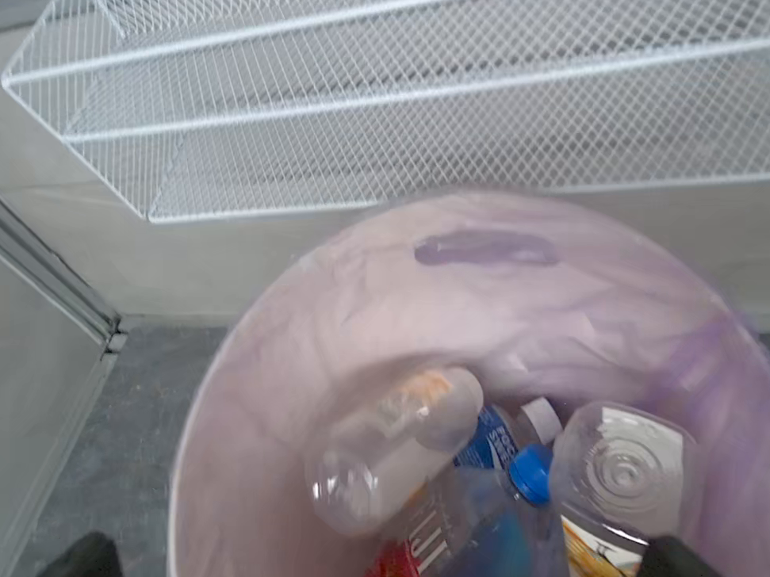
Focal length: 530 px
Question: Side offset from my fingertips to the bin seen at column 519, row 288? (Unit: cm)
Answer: Looks like 9.2 centimeters right.

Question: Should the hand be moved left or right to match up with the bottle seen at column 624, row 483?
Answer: Going by the photo, right.

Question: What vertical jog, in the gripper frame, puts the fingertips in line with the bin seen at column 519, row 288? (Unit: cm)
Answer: Move 8.5 centimeters down.

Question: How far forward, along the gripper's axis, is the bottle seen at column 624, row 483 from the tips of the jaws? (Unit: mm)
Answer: The bottle seen at column 624, row 483 is 120 millimeters ahead.

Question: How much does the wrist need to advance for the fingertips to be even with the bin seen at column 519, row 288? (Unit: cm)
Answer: The bin seen at column 519, row 288 is 23.5 centimeters ahead.

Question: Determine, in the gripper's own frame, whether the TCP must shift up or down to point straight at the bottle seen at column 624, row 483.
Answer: Go down.

